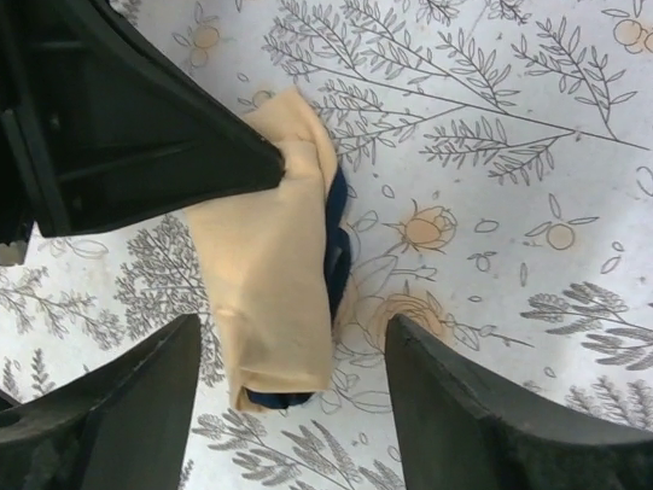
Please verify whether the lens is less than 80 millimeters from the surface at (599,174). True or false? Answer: False
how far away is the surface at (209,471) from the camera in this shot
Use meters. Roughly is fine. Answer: 0.22 meters
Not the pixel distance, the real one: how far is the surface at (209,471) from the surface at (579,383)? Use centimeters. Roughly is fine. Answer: 15 centimeters
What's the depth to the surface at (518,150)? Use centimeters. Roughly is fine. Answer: 20 centimeters
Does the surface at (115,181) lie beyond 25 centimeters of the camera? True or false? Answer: False
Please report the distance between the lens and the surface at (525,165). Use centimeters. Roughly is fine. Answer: 20 centimeters
